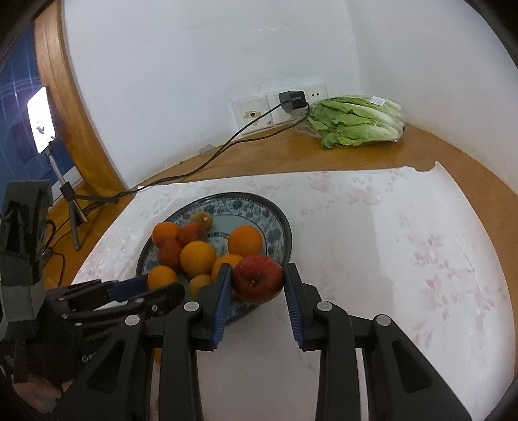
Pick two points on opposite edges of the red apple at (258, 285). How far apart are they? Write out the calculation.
True size ≈ 2.9 cm
Edges: (258, 254), (258, 304)
Apparent size = 304 - 254 = 50 px
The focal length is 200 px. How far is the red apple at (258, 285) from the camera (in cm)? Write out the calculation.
Distance from the camera = focal length · true size / apparent size = 200 · 2.9 / 50 = 11.6 cm
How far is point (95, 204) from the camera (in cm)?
40.5
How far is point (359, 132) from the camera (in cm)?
30.9
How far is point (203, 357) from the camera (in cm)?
13.0
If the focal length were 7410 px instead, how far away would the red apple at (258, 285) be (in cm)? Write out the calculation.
Distance from the camera = focal length · true size / apparent size = 7410 · 2.9 / 50 = 429.8 cm
